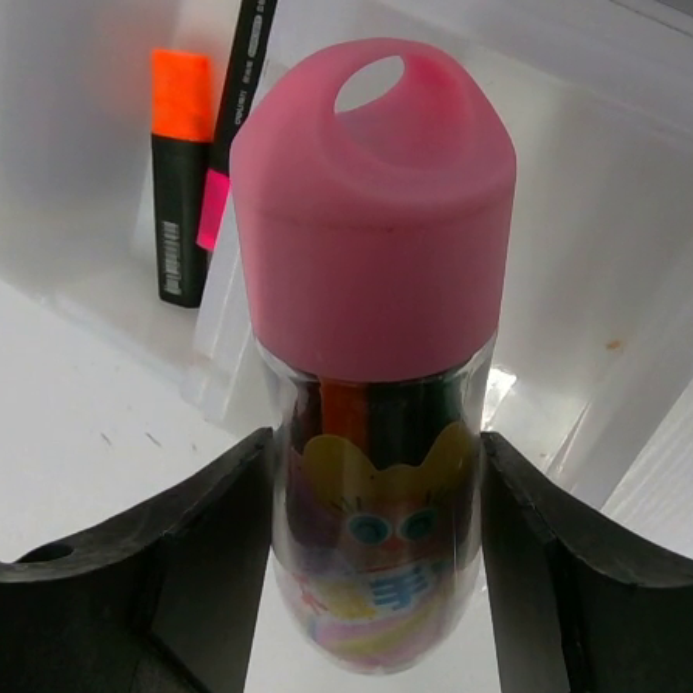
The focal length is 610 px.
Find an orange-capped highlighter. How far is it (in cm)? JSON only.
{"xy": [182, 73], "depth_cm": 23.7}
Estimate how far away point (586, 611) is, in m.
0.061
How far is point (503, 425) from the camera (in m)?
0.243
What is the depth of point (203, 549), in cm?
9.5
